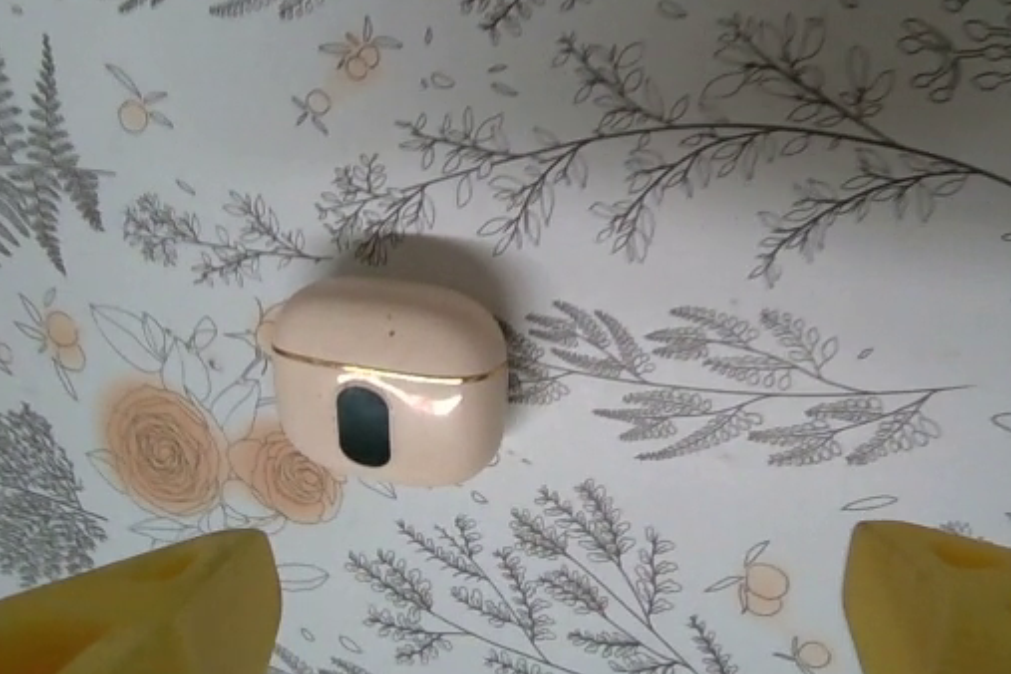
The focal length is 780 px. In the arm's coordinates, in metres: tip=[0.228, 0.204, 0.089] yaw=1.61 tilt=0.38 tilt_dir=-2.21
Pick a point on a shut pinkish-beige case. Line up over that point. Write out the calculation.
Shut pinkish-beige case: at (387, 385)
Spot straight below the gripper: (664, 357)
Gap right in the picture: about -0.053 m
Gap up in the picture: about -0.002 m
Picture right, in the arm's axes = (cos(yaw), sin(yaw)) = (cos(1.61), sin(1.61)) = (-0.039, 0.999)
Picture up, in the arm's axes = (-sin(yaw), cos(yaw)) = (-0.999, -0.039)
Move = gap right * picture right + gap up * picture up = -0.053 * (-0.039, 0.999) + (-0.002) * (-0.999, -0.039) = (0.004, -0.053) m
Goal = tip + move = (0.228, 0.204) + (0.004, -0.053) = (0.232, 0.151) m
Distance to move = sqrt(0.004^2 + (-0.053)^2) = 0.053 m
Lined up before the move (within 0.02 m)? 0.053 >= 0.02, so no
